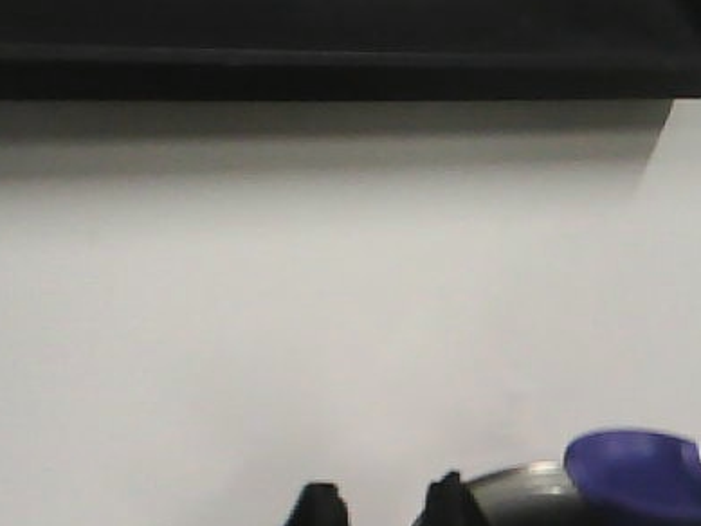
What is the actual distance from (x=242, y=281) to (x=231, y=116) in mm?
93

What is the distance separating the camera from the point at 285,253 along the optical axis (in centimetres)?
51.1

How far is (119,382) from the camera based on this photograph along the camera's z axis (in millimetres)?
489

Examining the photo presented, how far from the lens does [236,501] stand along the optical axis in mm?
544

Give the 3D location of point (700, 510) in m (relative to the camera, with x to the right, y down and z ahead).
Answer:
(0.111, 0.079, 0.277)

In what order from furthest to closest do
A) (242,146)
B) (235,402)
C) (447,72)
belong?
(235,402)
(242,146)
(447,72)

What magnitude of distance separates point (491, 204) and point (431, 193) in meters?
0.043

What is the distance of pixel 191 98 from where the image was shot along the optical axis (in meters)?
0.403

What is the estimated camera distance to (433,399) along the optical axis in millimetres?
576

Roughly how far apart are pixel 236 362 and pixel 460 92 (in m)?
0.200

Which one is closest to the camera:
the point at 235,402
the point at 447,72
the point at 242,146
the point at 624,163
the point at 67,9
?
the point at 67,9

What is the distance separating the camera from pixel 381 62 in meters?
0.428

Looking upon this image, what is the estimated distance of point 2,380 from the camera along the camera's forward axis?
0.463 metres

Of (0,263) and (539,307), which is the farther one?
(539,307)

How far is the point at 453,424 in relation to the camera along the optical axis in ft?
1.928

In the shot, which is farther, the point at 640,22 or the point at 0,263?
the point at 640,22

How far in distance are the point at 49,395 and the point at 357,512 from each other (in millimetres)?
216

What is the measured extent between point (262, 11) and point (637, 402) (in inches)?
15.69

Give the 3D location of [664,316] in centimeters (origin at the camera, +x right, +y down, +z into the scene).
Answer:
(22.4, 3.8, 62.6)

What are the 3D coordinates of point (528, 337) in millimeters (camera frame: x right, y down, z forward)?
(120, 50, 589)

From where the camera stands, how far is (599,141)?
1.861 ft

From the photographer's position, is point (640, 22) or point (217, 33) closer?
point (217, 33)

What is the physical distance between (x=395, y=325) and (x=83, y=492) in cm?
20.4
